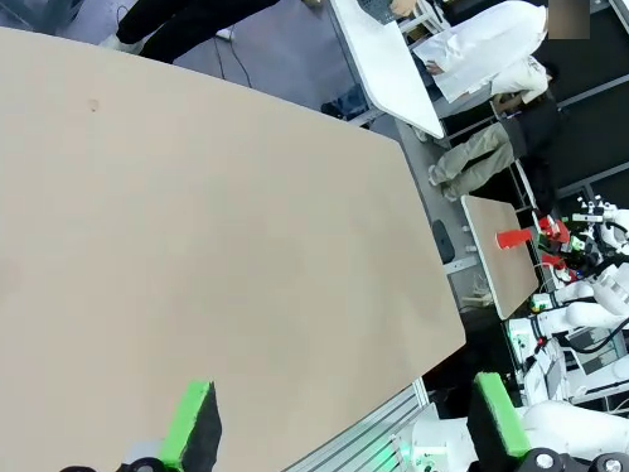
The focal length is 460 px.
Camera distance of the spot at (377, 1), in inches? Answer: 60.5 in.
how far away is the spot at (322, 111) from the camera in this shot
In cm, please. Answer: 282.6 cm.
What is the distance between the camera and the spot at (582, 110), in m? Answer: 4.132 m.
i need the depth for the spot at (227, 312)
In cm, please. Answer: 56.6 cm.
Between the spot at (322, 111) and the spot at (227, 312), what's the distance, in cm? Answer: 243.1 cm.
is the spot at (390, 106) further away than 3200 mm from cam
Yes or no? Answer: No.
